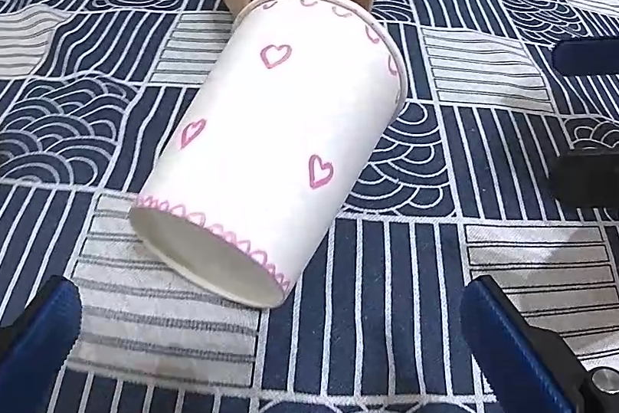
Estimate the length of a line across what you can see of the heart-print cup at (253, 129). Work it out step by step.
Actual span ≈ 5.5 cm
Opposite edges: (195, 97), (352, 186)
Span in the image = √((352 - 195)² + (186 - 97)²) = 180 px
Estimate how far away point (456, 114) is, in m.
0.22
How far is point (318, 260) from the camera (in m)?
0.17
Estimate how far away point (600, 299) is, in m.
0.15
